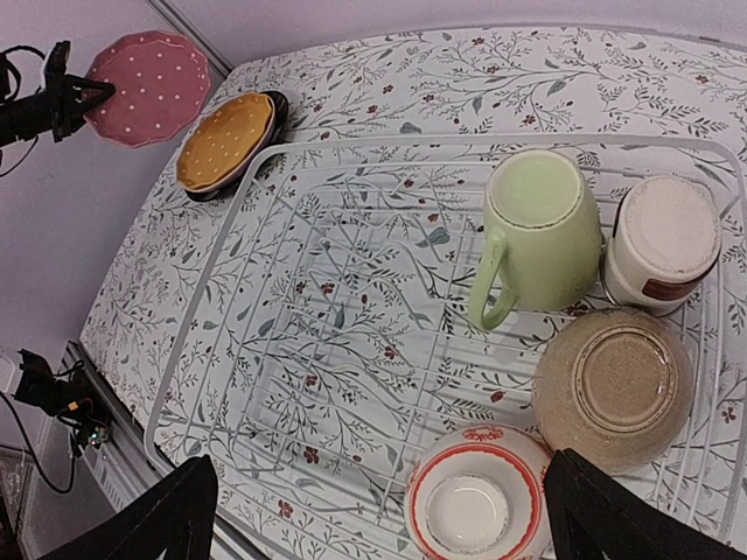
please estimate depth for the pale green cup
Use cm. Just the number. 19.7
Measure the gap from the fingertips to the white-and-red patterned bowl at (x=475, y=506). Use cm. Just the number. 13.4
lateral offset of the tan bowl at (x=613, y=384) from the gripper fingers? Use cm. Just the number. Positive means left. -12.8
how far to strafe and how far to raise or lower to aim at the pale green cup
Use cm. Just the number. Use signs: + is left and up. (-8.8, +2.6)
What forward advance puts the fingertips level with the tan bowl at (x=613, y=384)? Use cm. Just the number. 7.9
Relative to my gripper, is the white dish rack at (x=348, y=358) on the left or the right? left
